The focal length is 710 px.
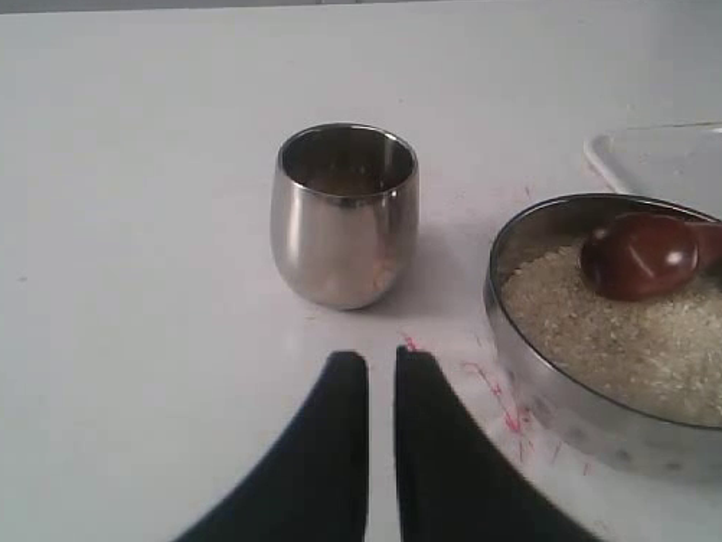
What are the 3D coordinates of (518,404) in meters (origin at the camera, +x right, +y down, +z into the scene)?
(0.087, 0.073, 0.400)

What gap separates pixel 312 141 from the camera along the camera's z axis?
1.342 feet

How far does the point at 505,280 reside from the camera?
420mm

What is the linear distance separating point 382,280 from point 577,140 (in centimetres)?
27.2

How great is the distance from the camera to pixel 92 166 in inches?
20.62

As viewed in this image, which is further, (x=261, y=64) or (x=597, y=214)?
(x=261, y=64)

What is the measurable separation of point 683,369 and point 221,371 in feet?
0.837

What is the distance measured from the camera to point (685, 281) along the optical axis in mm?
406

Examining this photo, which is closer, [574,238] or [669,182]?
[574,238]

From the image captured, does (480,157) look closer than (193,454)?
No

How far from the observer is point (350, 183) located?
43.6 centimetres

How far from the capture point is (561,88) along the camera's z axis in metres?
0.653

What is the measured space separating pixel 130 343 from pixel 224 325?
2.07 inches

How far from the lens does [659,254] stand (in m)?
0.403

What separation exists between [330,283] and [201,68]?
12.86 inches

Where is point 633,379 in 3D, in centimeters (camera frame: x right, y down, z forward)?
(14.8, 5.9, 39.2)

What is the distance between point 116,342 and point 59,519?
9.9 centimetres

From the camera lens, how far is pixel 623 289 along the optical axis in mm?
418

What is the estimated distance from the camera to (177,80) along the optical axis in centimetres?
62.2

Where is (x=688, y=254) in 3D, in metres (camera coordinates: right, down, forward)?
(0.183, -0.010, 0.399)

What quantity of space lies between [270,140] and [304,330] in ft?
0.653
